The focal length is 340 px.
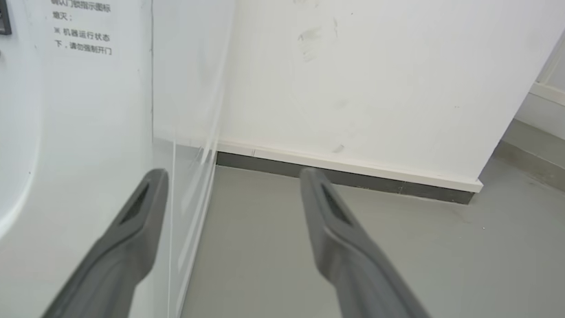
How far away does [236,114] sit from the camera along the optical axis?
0.875 meters

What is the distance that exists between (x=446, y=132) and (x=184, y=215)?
73.0 cm

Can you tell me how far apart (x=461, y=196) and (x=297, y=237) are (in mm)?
499

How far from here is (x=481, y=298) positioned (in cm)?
72.4

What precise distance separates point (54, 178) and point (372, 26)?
2.378ft

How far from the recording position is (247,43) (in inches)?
30.83

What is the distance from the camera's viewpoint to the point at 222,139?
91.0 cm

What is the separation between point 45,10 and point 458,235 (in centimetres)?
94.5

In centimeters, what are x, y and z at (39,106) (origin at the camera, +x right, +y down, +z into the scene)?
(-14.1, -3.1, 17.8)

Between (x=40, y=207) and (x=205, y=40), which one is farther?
(x=205, y=40)

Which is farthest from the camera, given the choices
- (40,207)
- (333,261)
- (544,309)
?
(544,309)

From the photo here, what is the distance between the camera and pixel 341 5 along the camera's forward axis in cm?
74.5

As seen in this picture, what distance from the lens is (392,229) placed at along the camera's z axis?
2.790ft

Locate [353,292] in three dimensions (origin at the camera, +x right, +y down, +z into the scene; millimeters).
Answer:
(16, 30, 78)

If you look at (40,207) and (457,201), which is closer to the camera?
(40,207)

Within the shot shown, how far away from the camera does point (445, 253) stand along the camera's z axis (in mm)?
817

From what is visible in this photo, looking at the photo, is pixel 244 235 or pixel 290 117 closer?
pixel 244 235

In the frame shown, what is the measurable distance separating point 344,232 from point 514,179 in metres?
1.289

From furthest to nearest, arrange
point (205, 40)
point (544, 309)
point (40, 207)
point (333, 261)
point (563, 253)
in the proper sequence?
point (563, 253) → point (544, 309) → point (205, 40) → point (40, 207) → point (333, 261)

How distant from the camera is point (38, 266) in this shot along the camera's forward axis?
0.255 metres

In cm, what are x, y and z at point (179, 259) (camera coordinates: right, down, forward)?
(-12.7, 12.5, 40.5)

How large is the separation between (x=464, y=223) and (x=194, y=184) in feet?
2.503

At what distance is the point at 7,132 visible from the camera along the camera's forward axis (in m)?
0.207
